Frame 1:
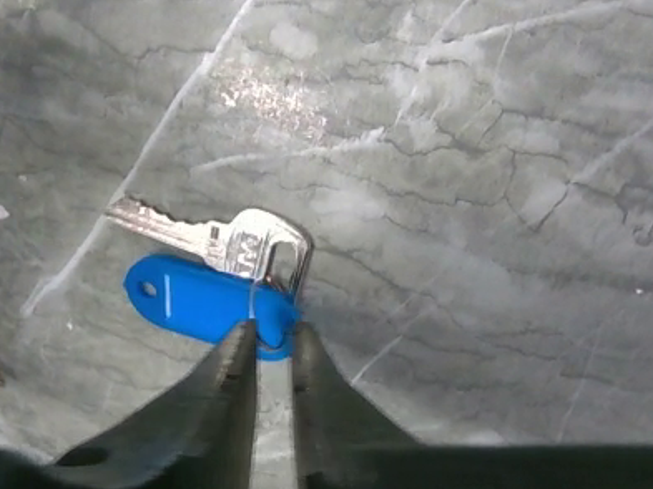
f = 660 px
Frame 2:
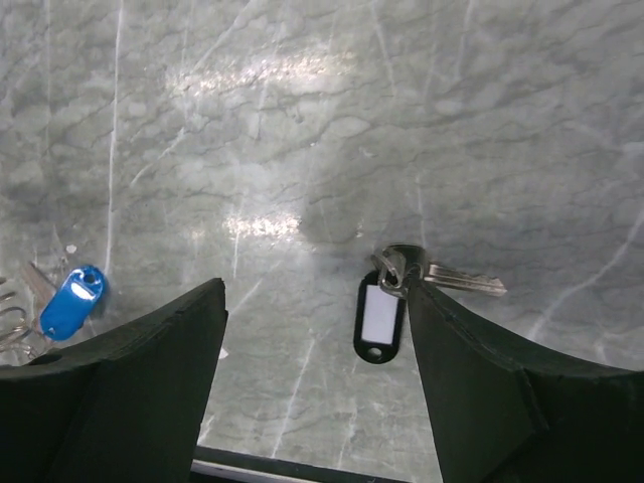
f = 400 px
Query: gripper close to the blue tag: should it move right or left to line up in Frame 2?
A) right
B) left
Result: B
